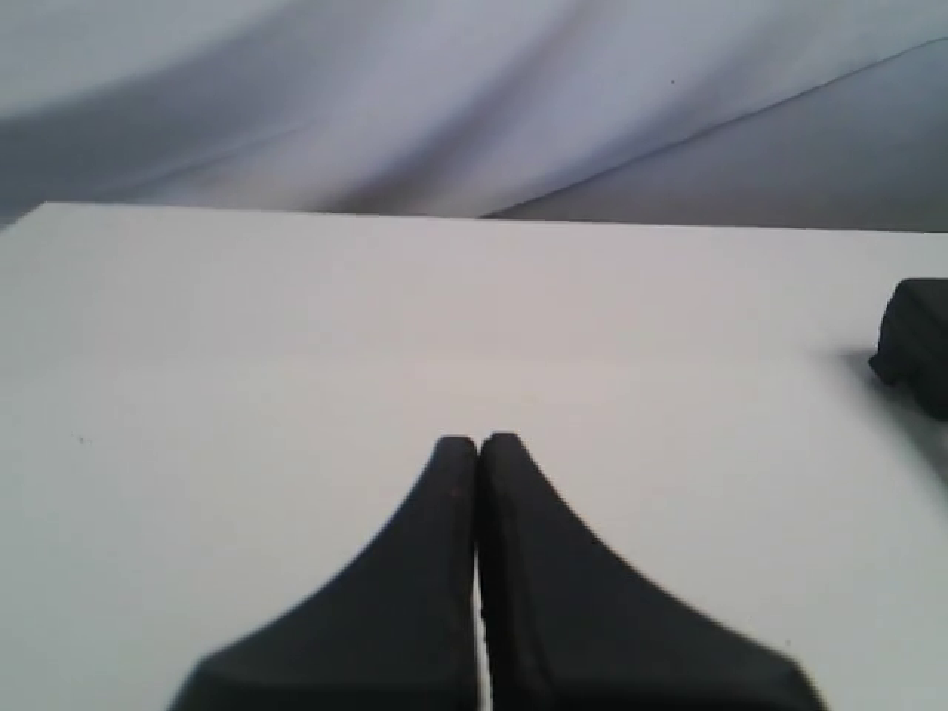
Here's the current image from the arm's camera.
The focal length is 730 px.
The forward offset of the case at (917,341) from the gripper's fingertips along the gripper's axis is 11.9 in.
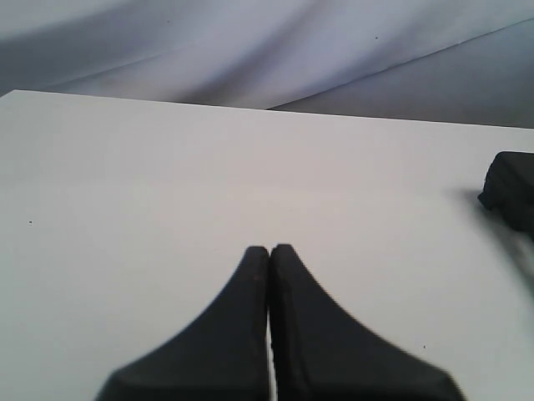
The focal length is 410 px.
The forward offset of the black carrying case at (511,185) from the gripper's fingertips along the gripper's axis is 11.8 in.
